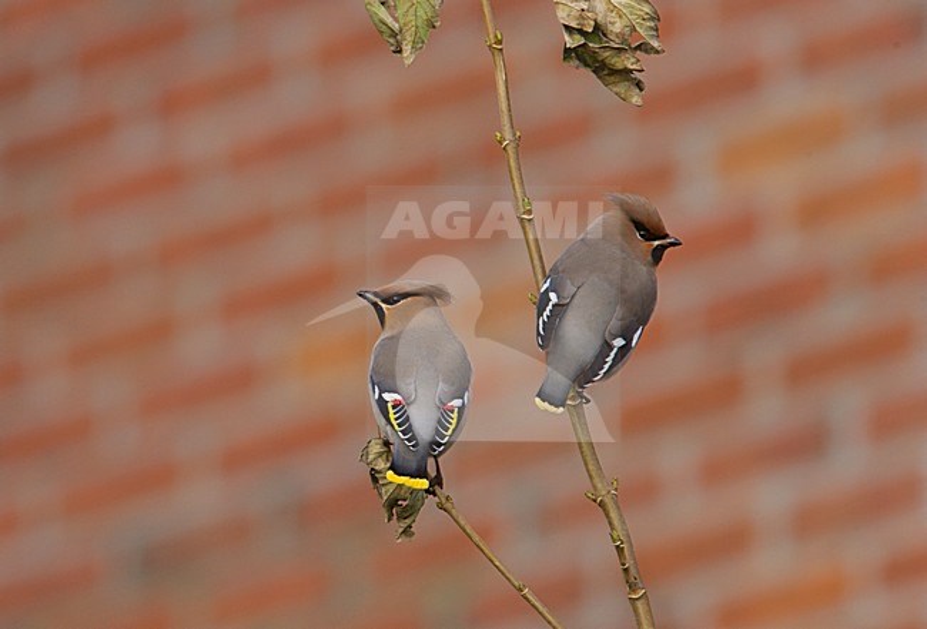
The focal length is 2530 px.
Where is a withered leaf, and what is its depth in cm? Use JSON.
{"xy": [390, 491], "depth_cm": 180.1}
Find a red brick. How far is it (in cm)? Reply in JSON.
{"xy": [852, 353], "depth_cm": 399.7}
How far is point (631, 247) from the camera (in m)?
1.85
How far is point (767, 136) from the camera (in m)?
4.01
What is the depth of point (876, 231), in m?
4.01
